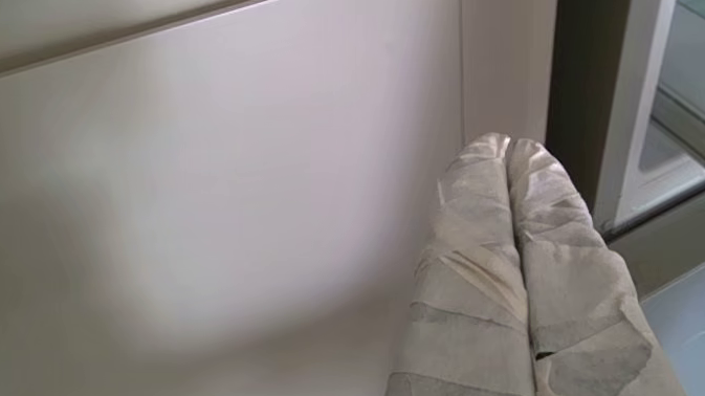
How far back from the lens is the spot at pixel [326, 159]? 40.0 centimeters, roughly.
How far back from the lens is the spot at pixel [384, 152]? 41.6 centimeters, roughly.
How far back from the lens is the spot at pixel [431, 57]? 38.3 centimeters, roughly.
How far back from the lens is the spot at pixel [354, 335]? 52.5 centimeters, roughly.
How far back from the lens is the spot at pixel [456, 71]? 39.8 centimeters, roughly.
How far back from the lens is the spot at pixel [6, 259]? 35.4 centimeters, roughly.
